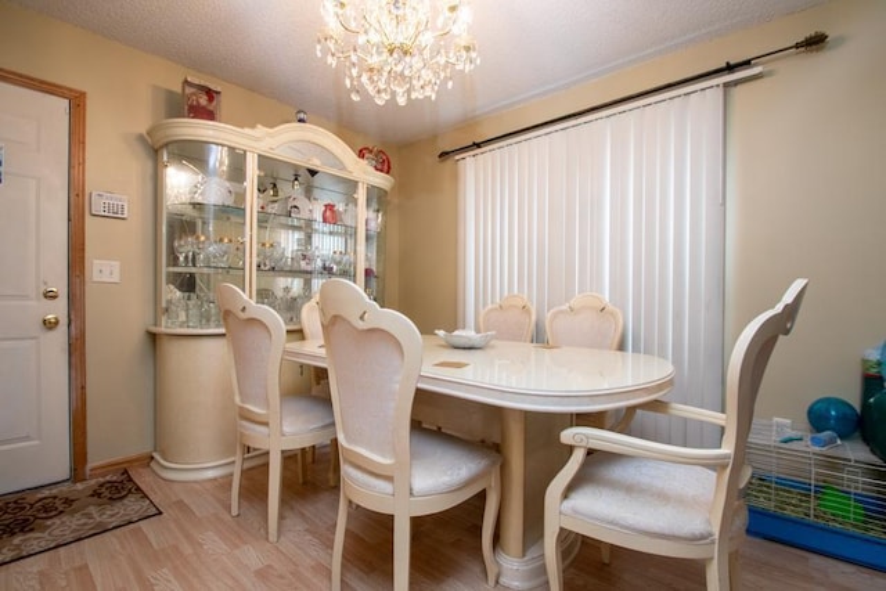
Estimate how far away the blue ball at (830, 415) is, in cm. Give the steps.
Edges: (806, 417), (859, 417)
Physical size ≈ 23.8 cm
Size in the image = 859 − 806 = 53 px
Focal length ≈ 400 px
Distance from the camera = focal length × physical size / size in the image = 400 × 23.8 / 53 = 179.6 cm
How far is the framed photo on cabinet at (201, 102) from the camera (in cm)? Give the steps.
Edges: (189, 77), (189, 118)
Physical size ≈ 24.4 cm
Size in the image = 118 − 77 = 41 px
Distance from the camera = focal length × physical size / size in the image = 400 × 24.4 / 41 = 238.0 cm
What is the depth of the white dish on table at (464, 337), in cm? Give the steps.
Edges: (434, 333), (494, 334)
Physical size ≈ 28.6 cm
Size in the image = √((494 − 434)² + (334 − 333)²) = 60 px
Distance from the camera = focal length × physical size / size in the image = 400 × 28.6 / 60 = 190.7 cm
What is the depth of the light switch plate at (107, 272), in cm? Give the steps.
Edges: (91, 271), (120, 271)
Physical size ≈ 16.6 cm
Size in the image = 120 − 91 = 29 px
Distance from the camera = focal length × physical size / size in the image = 400 × 16.6 / 29 = 229.0 cm
